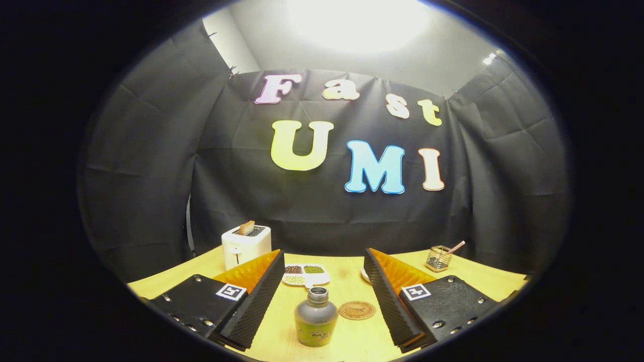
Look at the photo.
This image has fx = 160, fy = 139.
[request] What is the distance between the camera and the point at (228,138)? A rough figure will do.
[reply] The depth is 29 inches.
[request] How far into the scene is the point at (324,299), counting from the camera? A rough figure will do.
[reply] 8 inches or so.
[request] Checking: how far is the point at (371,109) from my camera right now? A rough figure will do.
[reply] It's roughly 33 inches from the lens.
